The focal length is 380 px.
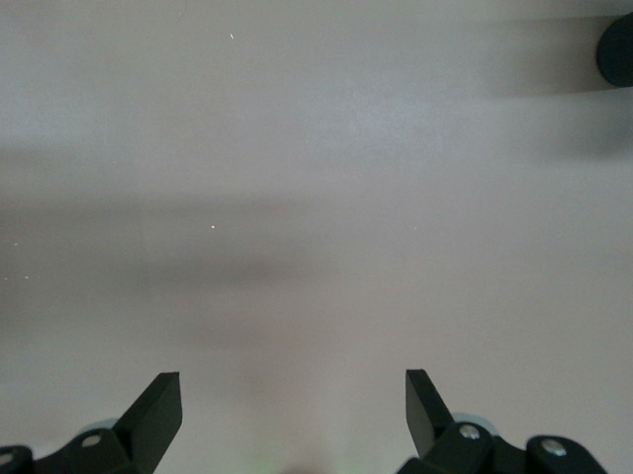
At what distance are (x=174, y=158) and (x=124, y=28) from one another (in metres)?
0.188

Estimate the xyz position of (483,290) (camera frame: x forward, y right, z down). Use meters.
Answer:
(0.612, 0.263, 0.084)

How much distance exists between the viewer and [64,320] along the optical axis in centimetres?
62.8

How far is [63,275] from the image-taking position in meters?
0.611

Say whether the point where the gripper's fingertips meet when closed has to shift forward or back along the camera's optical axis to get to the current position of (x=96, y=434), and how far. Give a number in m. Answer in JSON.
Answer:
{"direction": "back", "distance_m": 0.054}

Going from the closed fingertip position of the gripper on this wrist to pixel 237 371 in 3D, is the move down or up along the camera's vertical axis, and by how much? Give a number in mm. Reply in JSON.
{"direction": "down", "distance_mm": 166}

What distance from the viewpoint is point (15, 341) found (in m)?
0.636

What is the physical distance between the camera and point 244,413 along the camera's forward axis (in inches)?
26.16

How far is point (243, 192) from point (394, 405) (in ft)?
1.450

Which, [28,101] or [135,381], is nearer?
[28,101]

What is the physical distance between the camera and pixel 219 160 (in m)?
0.570

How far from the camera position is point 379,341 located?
63.3cm

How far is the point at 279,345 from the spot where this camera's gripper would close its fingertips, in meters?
0.489

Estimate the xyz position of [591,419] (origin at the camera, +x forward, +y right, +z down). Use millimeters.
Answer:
(663, 477, 316)

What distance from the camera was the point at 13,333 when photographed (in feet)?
2.078

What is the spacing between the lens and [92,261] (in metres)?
0.606

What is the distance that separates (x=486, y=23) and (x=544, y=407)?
2.061ft

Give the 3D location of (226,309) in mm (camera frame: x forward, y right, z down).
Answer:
(622, -150, 116)

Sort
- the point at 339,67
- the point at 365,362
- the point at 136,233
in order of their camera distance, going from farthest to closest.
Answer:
the point at 365,362, the point at 136,233, the point at 339,67

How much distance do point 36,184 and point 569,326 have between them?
2.872 ft

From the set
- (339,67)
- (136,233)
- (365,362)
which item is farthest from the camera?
(365,362)

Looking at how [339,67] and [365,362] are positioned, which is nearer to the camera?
[339,67]

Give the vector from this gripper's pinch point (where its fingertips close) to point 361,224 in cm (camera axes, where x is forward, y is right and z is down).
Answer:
(42.6, 7.6, -8.1)

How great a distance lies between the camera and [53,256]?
1.982ft

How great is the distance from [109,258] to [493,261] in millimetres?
608

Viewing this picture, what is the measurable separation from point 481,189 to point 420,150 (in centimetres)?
11.0

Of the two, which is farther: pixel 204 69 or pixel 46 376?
pixel 46 376
